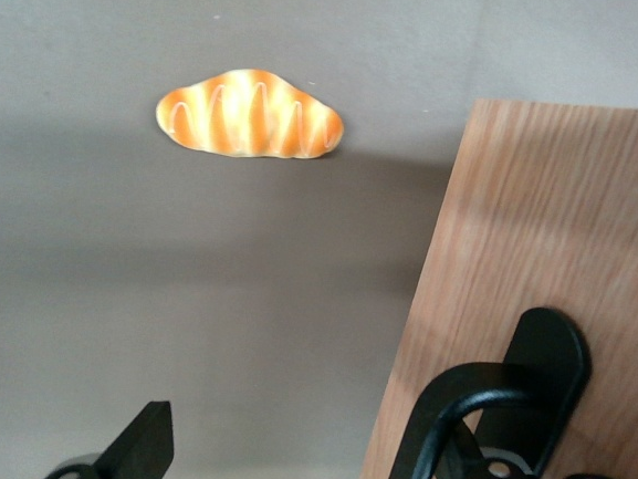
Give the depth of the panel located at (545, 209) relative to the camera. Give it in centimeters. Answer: 14.2 cm
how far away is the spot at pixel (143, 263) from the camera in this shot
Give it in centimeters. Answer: 36.7 cm
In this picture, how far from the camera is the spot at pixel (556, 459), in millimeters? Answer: 124 mm
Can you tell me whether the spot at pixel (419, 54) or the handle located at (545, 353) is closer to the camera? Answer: The handle located at (545, 353)
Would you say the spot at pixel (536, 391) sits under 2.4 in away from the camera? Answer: No
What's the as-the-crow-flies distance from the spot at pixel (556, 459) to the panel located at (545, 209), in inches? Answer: 3.1 in
